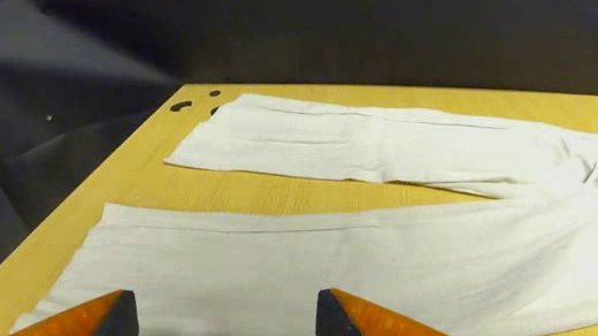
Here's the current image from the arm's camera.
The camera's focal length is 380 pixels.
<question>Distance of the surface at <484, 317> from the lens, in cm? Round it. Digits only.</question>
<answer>28</answer>
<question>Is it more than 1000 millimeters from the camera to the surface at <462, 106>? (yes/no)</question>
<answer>no</answer>
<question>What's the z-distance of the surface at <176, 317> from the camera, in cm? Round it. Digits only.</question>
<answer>29</answer>
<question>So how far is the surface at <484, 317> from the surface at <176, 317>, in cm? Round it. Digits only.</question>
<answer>27</answer>
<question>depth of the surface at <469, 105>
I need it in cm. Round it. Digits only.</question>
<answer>62</answer>
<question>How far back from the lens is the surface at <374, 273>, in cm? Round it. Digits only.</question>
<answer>34</answer>
